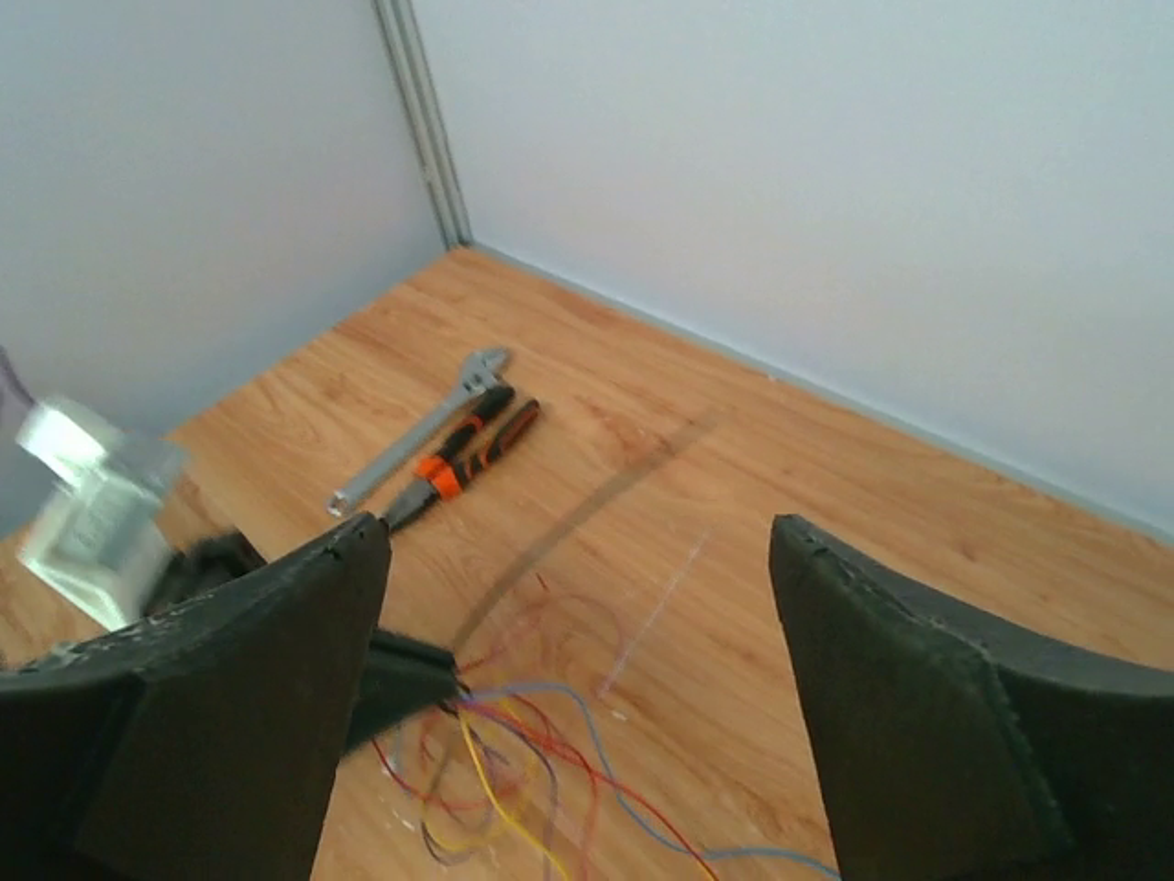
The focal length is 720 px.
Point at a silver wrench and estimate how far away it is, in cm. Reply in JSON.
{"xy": [479, 368], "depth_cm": 74.7}
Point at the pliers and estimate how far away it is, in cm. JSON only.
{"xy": [443, 478], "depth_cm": 63.7}
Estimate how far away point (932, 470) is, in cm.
59.3
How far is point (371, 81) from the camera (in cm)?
81.7
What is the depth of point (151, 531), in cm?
26.6
